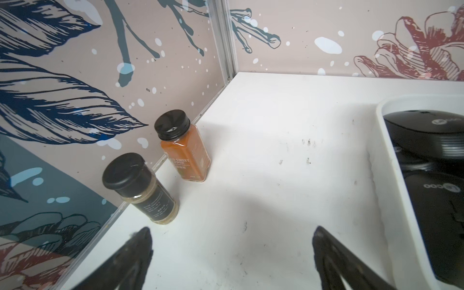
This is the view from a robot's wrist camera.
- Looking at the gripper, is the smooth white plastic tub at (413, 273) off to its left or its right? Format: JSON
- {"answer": "right"}
